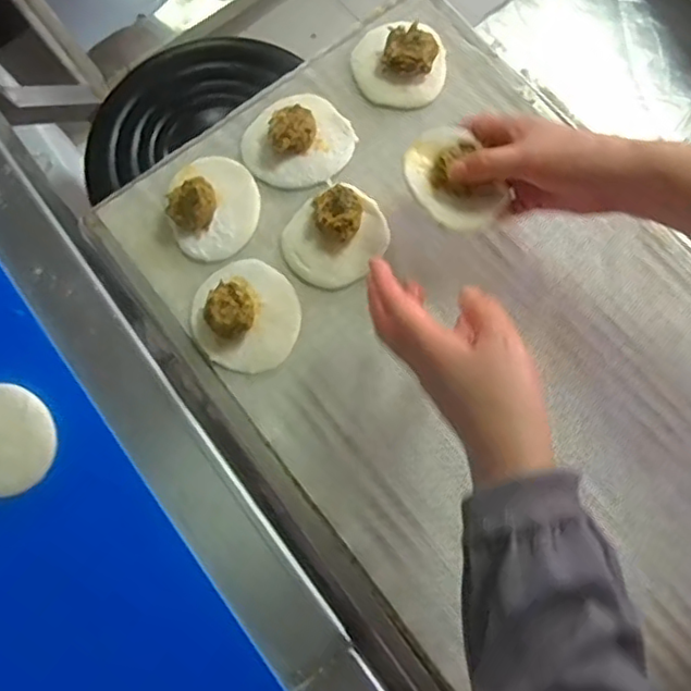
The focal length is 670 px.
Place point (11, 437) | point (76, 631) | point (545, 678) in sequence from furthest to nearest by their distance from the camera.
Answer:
point (76, 631), point (11, 437), point (545, 678)

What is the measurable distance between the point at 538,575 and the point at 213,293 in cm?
32.0

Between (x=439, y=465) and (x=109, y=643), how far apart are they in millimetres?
401

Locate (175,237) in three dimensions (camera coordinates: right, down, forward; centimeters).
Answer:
(-14.6, -9.6, 58.0)

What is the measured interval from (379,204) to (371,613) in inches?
12.78

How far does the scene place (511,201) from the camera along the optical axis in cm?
51.4

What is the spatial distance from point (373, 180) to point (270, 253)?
0.365 ft

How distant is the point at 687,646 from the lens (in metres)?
0.517

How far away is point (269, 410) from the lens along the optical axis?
558 mm

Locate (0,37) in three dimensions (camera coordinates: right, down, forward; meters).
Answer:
(-0.827, -0.745, 1.564)

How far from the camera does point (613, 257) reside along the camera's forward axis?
1.863 feet

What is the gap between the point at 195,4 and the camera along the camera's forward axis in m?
1.376

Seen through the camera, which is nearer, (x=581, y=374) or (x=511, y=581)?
(x=511, y=581)

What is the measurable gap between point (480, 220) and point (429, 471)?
0.202 metres

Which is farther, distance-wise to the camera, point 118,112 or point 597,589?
point 118,112

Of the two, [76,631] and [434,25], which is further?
[76,631]

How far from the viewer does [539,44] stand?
64.9 cm

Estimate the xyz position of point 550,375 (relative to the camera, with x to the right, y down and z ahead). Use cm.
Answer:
(16.9, 2.2, 55.2)

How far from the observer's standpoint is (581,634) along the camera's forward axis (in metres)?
0.332

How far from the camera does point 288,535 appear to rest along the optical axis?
54.1 cm

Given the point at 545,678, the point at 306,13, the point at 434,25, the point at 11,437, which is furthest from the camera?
the point at 306,13

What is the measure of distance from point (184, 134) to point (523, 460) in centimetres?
59.6

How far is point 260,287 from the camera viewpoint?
565 mm
